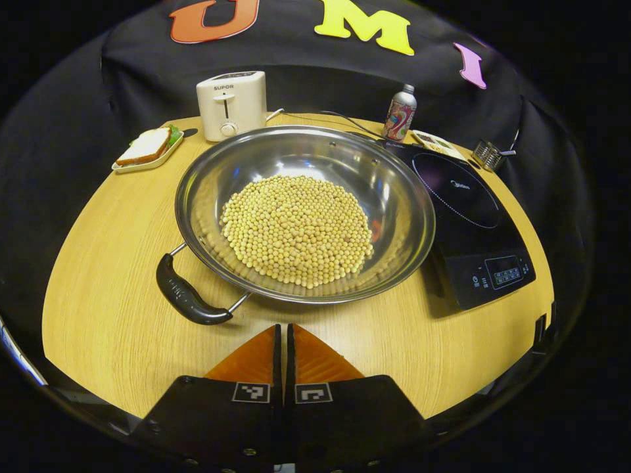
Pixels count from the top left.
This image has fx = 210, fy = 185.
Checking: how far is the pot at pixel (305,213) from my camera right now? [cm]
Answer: 24.2 cm
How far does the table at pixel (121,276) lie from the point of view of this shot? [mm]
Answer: 158 mm
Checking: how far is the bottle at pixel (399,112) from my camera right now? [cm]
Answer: 37.5 cm
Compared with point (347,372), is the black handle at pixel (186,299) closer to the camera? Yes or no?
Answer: no
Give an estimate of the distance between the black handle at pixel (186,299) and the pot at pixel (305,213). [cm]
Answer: 16.5 cm
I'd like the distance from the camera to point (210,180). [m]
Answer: 0.208 m
